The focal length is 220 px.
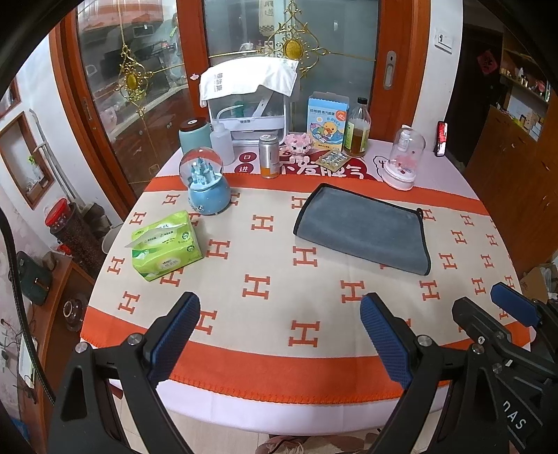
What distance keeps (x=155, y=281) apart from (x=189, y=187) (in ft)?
0.699

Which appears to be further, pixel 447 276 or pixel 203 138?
pixel 203 138

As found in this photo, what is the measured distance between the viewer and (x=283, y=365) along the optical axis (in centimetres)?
29.0

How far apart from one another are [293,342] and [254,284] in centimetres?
12.6

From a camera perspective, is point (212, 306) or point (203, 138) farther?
point (203, 138)

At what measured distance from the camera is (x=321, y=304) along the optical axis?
35.3cm

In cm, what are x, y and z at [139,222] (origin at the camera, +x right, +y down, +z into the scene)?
(-36.6, -3.7, 48.6)

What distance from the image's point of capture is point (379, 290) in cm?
36.2

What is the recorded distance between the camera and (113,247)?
43.8cm

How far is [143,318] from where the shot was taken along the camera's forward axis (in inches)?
13.06

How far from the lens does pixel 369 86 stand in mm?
614

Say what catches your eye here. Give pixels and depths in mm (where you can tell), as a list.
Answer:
- box (326, 121): 590 mm
- glass dome (405, 161)
- bottle (356, 129): 567 mm
- green tissue pack (166, 246): 360 mm
- silver can (269, 155): 520 mm
- white appliance (251, 101): 571 mm

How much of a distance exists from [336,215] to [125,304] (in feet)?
1.624

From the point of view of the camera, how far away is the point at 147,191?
0.567 metres

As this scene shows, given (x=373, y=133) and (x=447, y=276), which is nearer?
(x=447, y=276)

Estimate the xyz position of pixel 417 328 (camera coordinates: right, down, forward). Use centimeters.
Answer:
(25.5, 16.9, 30.6)

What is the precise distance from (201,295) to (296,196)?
319 mm

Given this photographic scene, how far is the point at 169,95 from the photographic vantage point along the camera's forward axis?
27.29 inches
